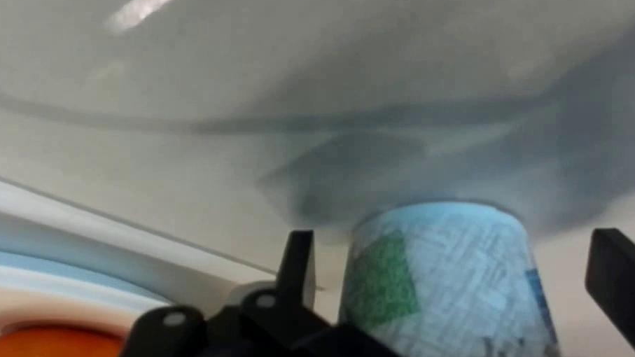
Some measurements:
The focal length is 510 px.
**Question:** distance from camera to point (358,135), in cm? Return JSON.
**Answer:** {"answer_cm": 12.8}

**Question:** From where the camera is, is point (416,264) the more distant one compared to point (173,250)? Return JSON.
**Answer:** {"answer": false}

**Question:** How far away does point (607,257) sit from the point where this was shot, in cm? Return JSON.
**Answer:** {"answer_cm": 14.2}

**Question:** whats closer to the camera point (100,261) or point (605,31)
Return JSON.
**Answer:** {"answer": "point (605,31)"}

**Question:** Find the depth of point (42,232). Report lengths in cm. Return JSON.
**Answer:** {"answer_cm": 17.2}

